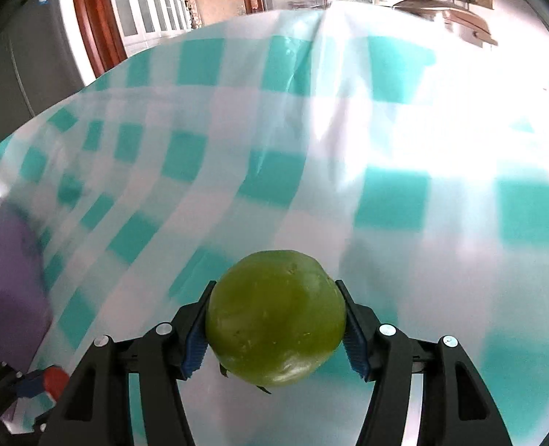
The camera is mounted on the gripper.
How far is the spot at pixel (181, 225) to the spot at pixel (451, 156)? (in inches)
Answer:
9.6 in.
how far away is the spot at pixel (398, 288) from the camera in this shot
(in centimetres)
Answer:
11.9 cm.
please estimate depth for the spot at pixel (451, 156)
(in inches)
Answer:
5.0 in.
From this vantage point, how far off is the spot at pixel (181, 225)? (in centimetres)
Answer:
20.4 cm.
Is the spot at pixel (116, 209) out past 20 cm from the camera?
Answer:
Yes.
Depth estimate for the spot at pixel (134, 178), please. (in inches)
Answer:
10.1 in.
